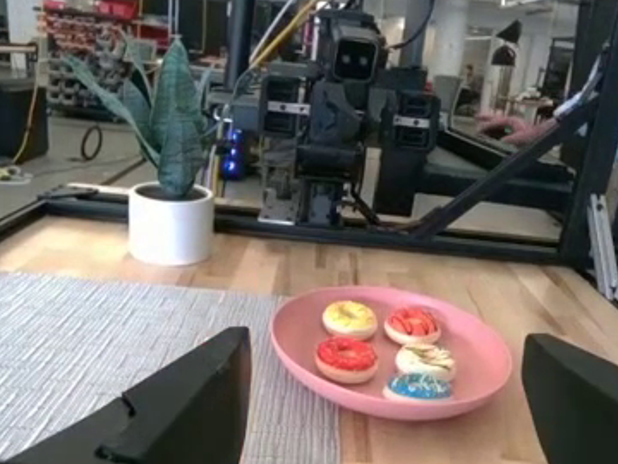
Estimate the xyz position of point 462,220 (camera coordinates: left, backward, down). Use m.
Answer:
(-0.221, -0.787, -0.016)

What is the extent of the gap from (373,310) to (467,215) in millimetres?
389

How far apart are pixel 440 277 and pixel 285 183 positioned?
21.9 cm

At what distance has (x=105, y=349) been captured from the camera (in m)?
0.371

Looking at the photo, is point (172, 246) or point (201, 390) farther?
point (172, 246)

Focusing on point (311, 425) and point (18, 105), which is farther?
point (18, 105)

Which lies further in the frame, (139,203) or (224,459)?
(139,203)

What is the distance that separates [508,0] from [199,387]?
156.96 inches

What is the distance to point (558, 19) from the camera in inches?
132.36

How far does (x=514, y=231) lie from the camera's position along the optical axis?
0.757 metres

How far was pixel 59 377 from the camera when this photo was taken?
34.1cm

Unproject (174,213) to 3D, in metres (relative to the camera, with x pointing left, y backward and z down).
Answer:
(0.132, -0.560, -0.017)

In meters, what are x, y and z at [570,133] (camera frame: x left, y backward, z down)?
(-0.326, -0.677, -0.123)

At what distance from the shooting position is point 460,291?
1.867 ft

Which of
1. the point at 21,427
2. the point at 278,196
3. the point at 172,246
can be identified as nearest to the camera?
the point at 21,427

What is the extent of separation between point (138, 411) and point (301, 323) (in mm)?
361

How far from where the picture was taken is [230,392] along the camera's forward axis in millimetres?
88

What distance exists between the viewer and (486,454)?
12.03 inches

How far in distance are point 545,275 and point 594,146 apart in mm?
177

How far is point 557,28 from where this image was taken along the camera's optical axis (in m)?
3.376

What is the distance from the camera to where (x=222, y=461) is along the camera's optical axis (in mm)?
86

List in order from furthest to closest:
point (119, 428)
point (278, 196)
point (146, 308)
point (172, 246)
point (278, 196) > point (172, 246) > point (146, 308) > point (119, 428)

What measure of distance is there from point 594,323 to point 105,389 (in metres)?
0.443
